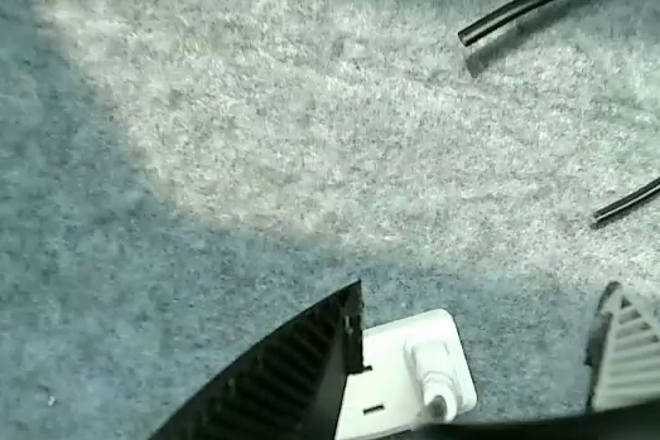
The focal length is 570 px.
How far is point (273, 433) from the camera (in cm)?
8.7
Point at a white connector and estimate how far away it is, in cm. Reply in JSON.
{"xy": [404, 378], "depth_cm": 17.9}
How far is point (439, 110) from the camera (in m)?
0.174
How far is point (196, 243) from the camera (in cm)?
17.9
